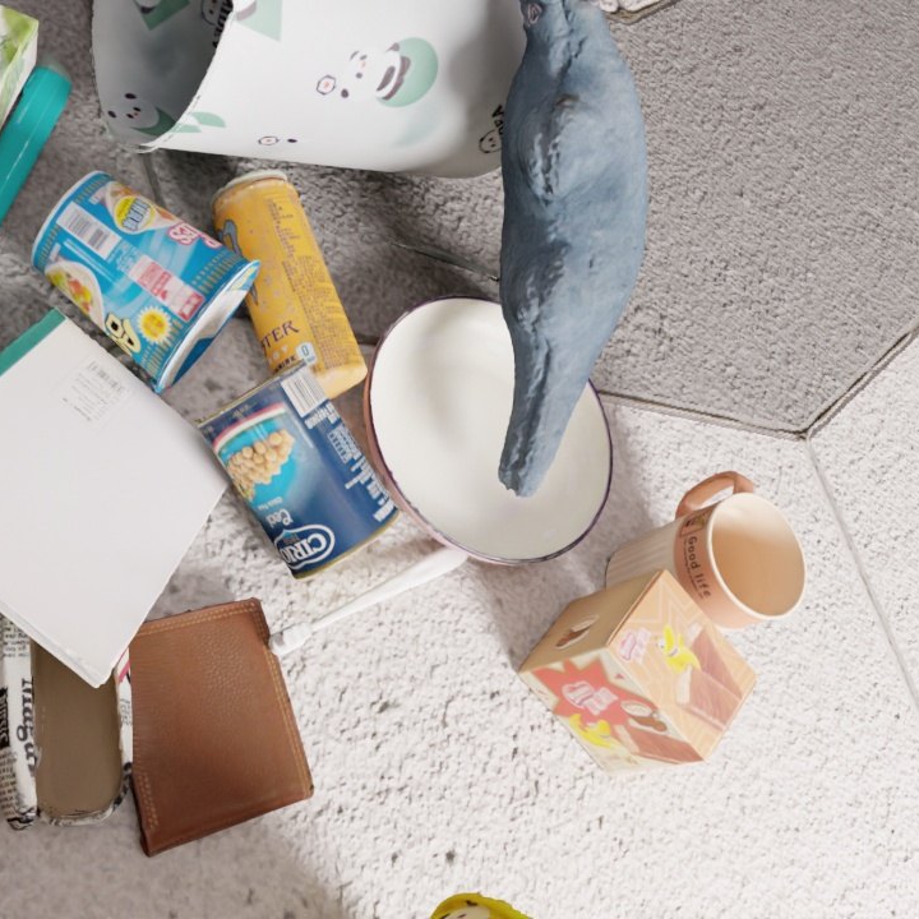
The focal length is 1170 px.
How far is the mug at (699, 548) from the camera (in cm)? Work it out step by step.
Edge pixels: (606, 586), (741, 474)
Physical size ≈ 11.9 cm
Size in pixels = √((741 - 606)² + (586 - 474)²) = 175 px
Distance from the camera = focal length · physical size / size in pixels = 1170 · 11.9 / 175 = 79.6 cm
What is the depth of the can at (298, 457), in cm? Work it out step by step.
Edge pixels: (248, 391), (350, 555)
Physical size ≈ 11.4 cm
Size in pixels = √((350 - 248)² + (555 - 391)²) = 193 px
Distance from the camera = focal length · physical size / size in pixels = 1170 · 11.4 / 193 = 69.1 cm
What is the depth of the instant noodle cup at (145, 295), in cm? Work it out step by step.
Edge pixels: (53, 209), (218, 334)
Physical size ≈ 12.3 cm
Size in pixels = √((218 - 53)² + (334 - 209)²) = 207 px
Distance from the camera = focal length · physical size / size in pixels = 1170 · 12.3 / 207 = 69.5 cm
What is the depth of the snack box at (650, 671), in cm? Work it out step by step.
Edge pixels: (570, 602), (708, 756)
Physical size ≈ 13.1 cm
Size in pixels = √((708 - 570)² + (756 - 602)²) = 207 px
Distance from the camera = focal length · physical size / size in pixels = 1170 · 13.1 / 207 = 74.0 cm
